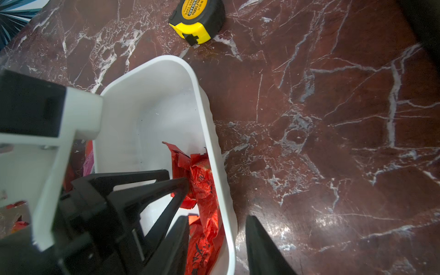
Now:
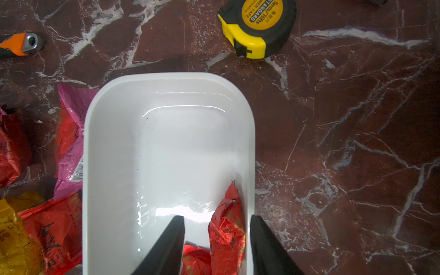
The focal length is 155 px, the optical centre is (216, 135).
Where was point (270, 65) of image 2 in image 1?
[220, 42]
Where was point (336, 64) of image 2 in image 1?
[273, 16]
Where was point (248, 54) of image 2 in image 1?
[198, 40]
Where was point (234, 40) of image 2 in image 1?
[183, 34]
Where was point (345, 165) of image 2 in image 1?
[310, 94]
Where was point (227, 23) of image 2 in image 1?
[175, 25]
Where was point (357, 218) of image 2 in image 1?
[342, 140]
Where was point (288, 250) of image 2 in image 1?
[283, 196]
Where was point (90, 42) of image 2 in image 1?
[100, 84]
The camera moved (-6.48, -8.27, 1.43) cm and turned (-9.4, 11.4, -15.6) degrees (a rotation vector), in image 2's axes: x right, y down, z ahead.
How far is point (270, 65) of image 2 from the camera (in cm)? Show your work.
Match in image 1: (220, 42)
Lens distortion: small, but non-square pixels can throw off triangulation
Depth by eye ~ 19.3 cm
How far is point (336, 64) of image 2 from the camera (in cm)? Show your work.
Match in image 1: (273, 16)
Lens distortion: small, but non-square pixels can throw off triangulation
Depth by eye ~ 18.3 cm
